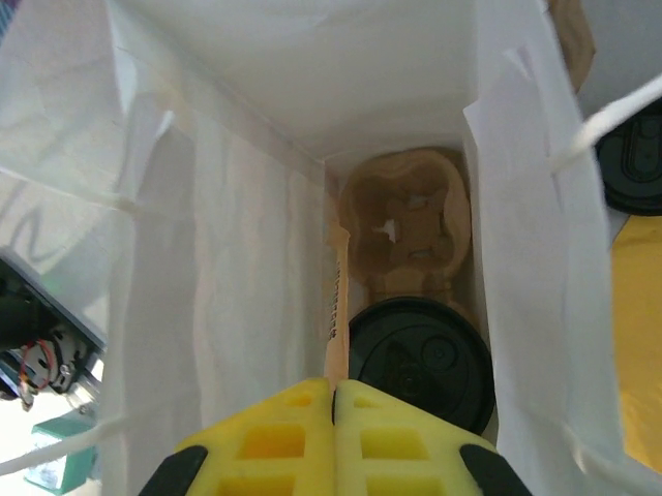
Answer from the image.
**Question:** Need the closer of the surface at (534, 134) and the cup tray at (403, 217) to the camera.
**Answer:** the surface at (534, 134)

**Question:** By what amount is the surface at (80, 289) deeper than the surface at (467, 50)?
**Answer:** 0.297m

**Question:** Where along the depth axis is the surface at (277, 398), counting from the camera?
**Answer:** 0.080m

